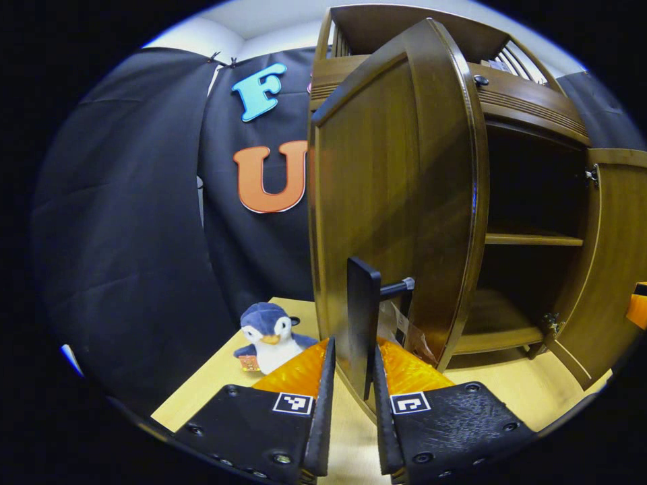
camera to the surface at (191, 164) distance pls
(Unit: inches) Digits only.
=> 25.1
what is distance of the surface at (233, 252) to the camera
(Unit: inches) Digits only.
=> 33.0
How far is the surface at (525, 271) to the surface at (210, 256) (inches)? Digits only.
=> 44.0
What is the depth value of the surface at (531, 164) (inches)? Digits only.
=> 13.0
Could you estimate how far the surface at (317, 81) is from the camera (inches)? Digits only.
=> 9.9
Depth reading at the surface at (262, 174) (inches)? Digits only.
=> 28.7
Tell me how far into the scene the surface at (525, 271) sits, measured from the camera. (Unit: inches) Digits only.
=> 16.7
